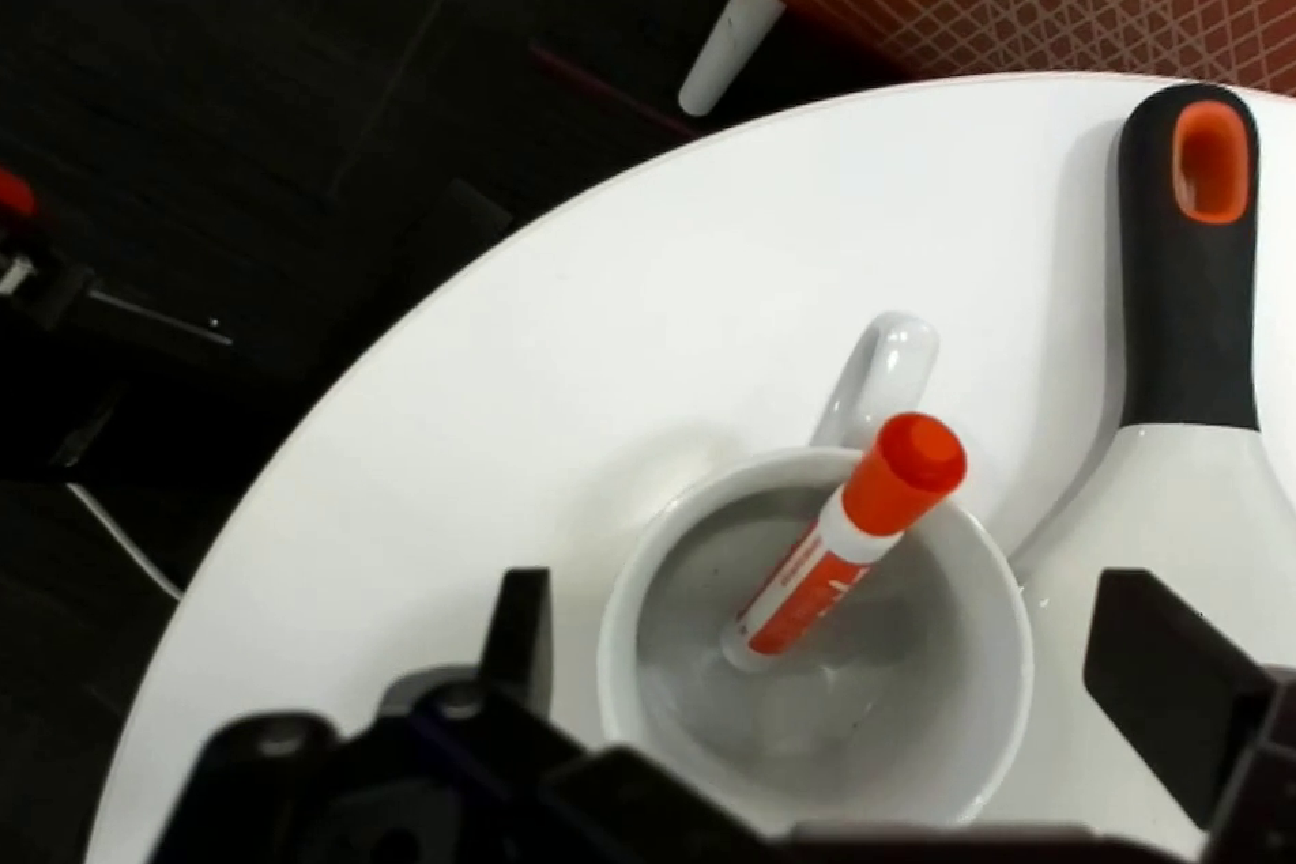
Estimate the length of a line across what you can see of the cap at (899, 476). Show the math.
Physical size: about 2.4 cm
Edges: (853, 523), (948, 428)
Size in pixels = sqrt((948 - 853)^2 + (523 - 428)^2) = 134 px
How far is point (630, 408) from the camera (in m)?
0.31
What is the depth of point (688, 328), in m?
0.31
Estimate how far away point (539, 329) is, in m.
0.31
